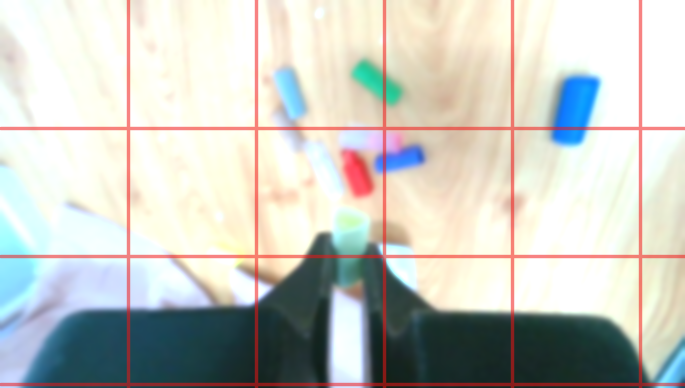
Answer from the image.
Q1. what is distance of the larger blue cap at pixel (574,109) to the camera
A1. about 172 mm

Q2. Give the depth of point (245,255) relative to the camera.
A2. about 353 mm

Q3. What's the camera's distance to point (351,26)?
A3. about 206 mm

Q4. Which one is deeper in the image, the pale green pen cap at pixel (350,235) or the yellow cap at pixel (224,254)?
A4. the yellow cap

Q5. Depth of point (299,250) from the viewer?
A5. about 320 mm

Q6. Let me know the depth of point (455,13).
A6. about 183 mm

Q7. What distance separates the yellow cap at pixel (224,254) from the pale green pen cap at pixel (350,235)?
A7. about 267 mm

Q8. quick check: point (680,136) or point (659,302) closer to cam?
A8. point (680,136)

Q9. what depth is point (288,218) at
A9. about 304 mm

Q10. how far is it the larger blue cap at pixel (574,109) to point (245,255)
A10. about 291 mm

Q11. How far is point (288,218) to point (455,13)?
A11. about 193 mm

